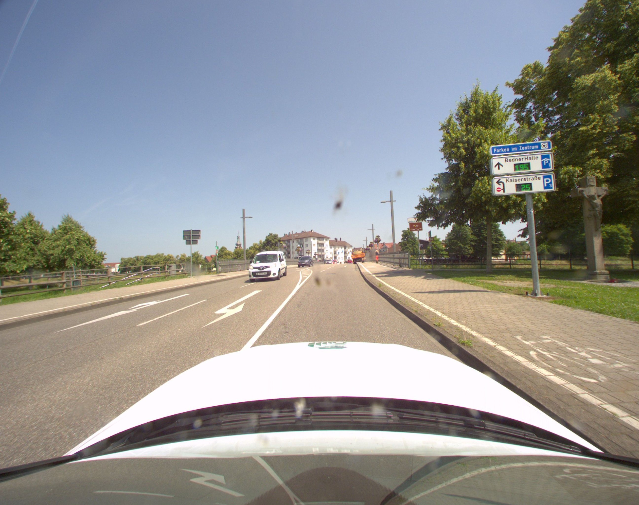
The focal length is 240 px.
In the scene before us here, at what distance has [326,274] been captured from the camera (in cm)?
1711

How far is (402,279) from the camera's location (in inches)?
435

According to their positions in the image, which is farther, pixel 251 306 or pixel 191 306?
pixel 191 306

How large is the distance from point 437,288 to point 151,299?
424 inches

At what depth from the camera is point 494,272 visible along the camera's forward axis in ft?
40.4

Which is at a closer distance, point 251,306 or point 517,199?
point 251,306

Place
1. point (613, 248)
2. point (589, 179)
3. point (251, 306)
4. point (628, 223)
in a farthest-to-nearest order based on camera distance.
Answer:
1. point (613, 248)
2. point (628, 223)
3. point (589, 179)
4. point (251, 306)

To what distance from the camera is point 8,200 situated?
9.06m

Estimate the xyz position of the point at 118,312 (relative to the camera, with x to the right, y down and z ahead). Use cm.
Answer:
(-602, 178, 703)

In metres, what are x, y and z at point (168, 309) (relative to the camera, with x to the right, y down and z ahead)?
(-4.59, 1.70, 7.08)

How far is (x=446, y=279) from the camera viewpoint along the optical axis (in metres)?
9.74

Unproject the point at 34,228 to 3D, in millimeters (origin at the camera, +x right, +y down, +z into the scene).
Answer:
(-12283, -960, 10160)

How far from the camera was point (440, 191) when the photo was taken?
14.4 meters

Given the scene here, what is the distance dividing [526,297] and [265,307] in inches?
263

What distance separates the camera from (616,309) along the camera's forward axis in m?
4.45

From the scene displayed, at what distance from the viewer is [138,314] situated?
6595 millimetres

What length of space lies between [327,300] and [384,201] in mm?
17068

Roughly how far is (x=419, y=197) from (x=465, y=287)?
713 cm

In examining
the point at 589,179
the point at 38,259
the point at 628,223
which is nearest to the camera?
the point at 589,179

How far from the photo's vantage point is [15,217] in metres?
9.71

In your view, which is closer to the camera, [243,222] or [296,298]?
[296,298]

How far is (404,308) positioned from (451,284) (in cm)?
370

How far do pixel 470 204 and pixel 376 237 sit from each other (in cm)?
2449
